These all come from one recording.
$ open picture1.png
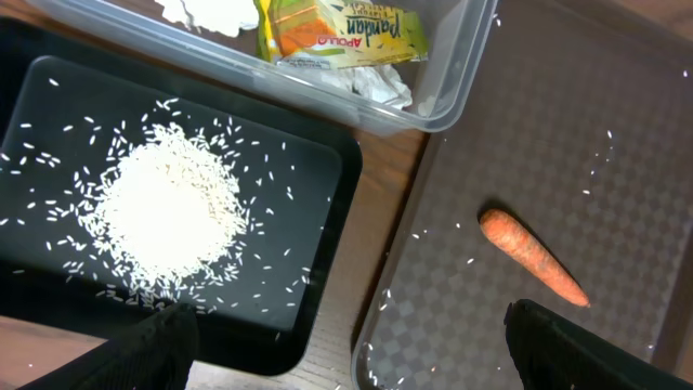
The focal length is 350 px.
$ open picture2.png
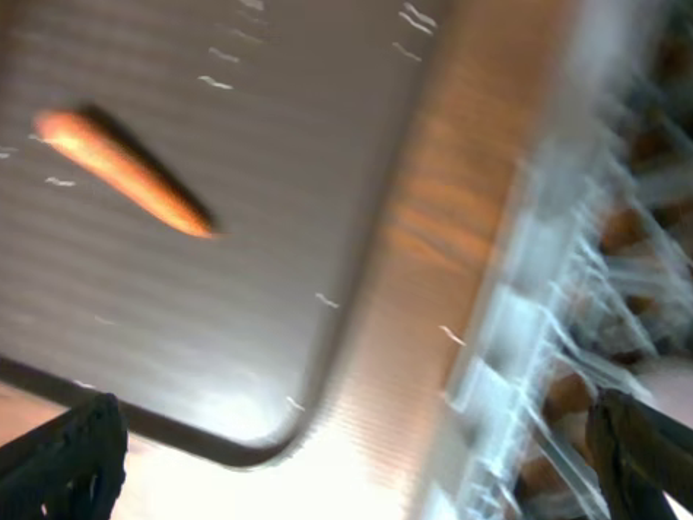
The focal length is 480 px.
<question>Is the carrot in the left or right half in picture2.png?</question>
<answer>left</answer>
